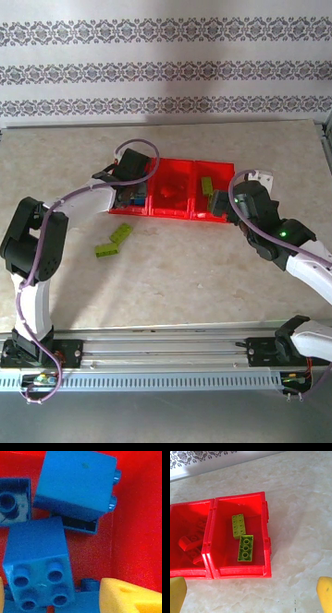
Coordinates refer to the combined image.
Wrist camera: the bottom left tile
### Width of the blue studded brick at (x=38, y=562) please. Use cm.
about 3.1 cm

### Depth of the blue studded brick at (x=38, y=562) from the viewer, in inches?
about 4.1 in

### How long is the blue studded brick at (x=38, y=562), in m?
about 0.046 m

